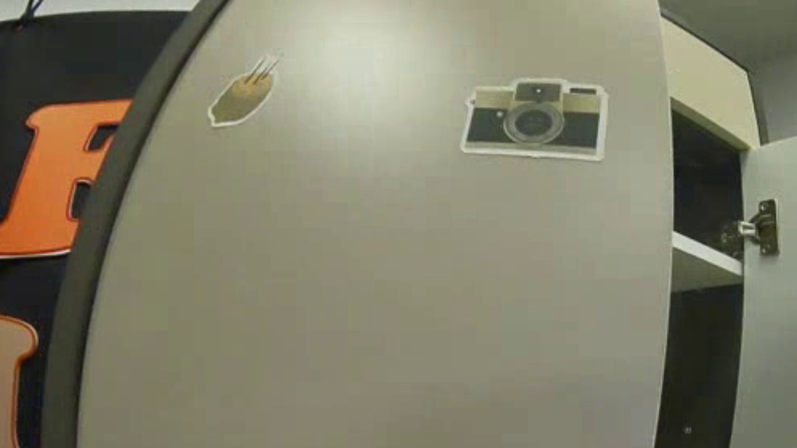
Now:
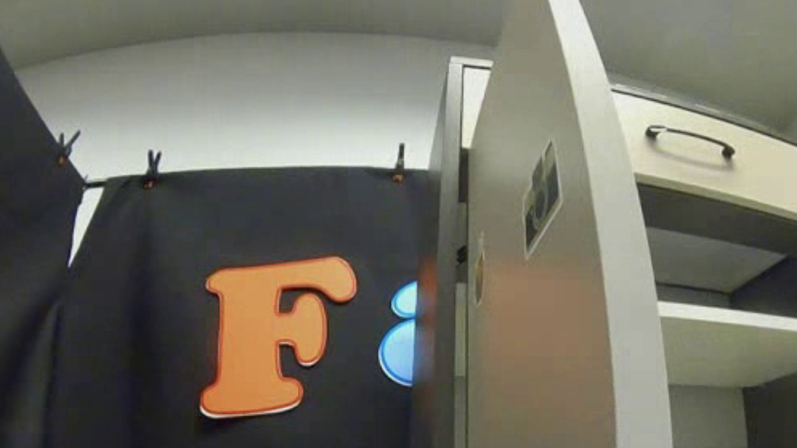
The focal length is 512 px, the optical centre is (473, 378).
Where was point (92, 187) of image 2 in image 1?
out of view
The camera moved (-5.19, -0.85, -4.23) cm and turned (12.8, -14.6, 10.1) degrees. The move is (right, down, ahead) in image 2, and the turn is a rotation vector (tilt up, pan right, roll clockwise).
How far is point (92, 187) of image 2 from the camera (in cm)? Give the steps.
Same point in image 1: out of view, so can't triangulate
Depth by eye ≈ 30.1 cm
